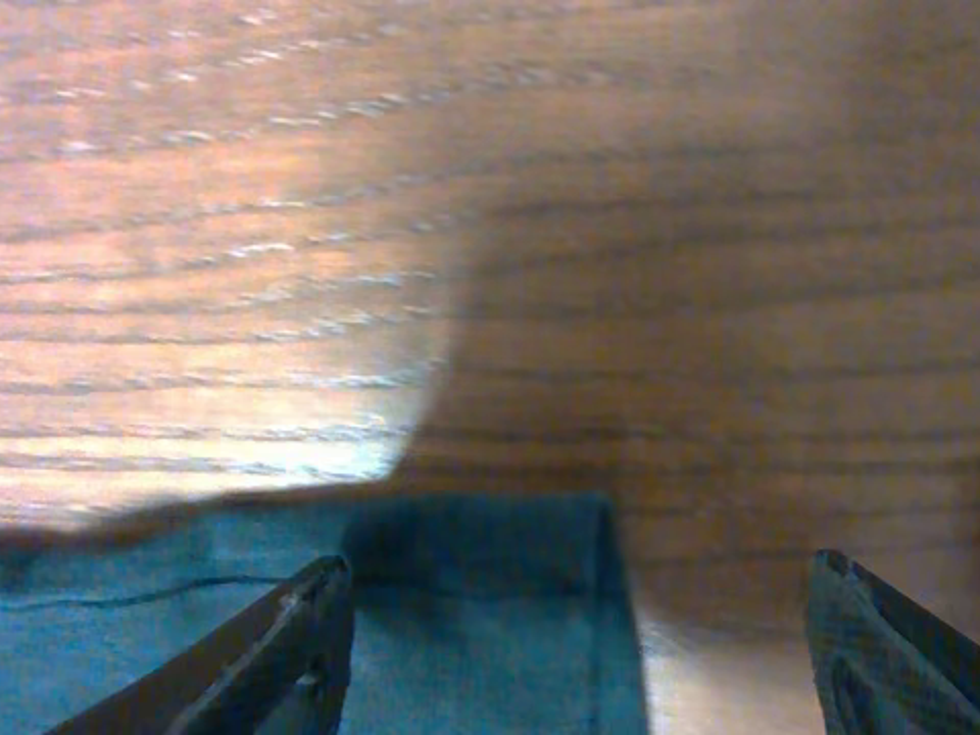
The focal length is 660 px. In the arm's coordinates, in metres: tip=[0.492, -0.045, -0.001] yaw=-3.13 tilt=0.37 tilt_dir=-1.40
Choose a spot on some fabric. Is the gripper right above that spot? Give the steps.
Fabric: at (495, 644)
Going straight down, the gripper lands at: (575, 589)
Error right in the picture: about -0.013 m
Error up in the picture: about -0.010 m
Picture right, in the arm's axes = (cos(yaw), sin(yaw)) = (cos(-3.13), sin(-3.13)) = (-1.000, -0.012)
Picture up, in the arm's axes = (-sin(yaw), cos(yaw)) = (0.012, -1.000)
Move = error right * picture right + error up * picture up = -0.013 * (-1.000, -0.012) + (-0.010) * (0.012, -1.000) = (0.013, 0.010) m
Goal = tip + move = (0.492, -0.045) + (0.013, 0.010) = (0.505, -0.035) m
Distance to move = sqrt(0.013^2 + 0.010^2) = 0.016 m
Lined up (within 0.02 m)? 0.016 < 0.02, so yes
